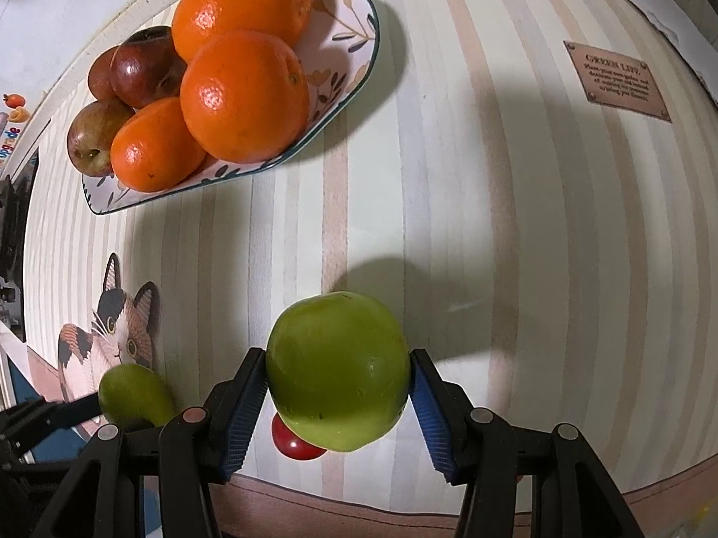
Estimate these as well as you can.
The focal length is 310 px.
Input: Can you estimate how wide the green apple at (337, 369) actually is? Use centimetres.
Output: 5.0 cm.
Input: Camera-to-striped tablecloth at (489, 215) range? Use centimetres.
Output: 12.8 cm.
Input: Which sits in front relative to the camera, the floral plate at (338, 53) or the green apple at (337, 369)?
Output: The green apple.
